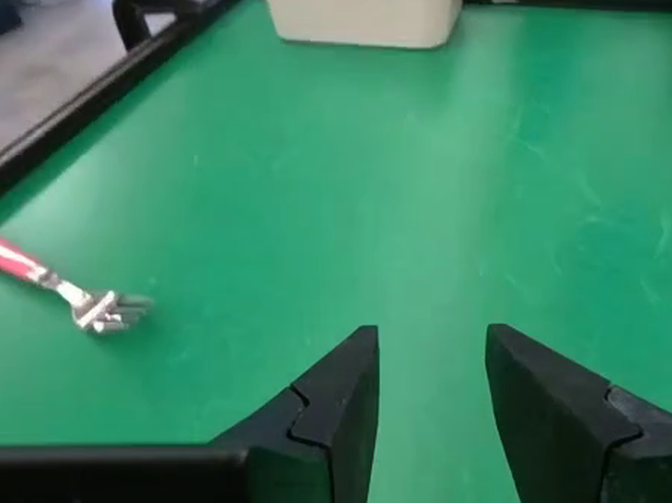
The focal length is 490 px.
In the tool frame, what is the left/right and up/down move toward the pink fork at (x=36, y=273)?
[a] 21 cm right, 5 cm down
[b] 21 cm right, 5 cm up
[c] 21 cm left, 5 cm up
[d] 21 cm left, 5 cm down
d
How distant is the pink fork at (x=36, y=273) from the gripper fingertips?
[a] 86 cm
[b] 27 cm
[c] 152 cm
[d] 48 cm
b
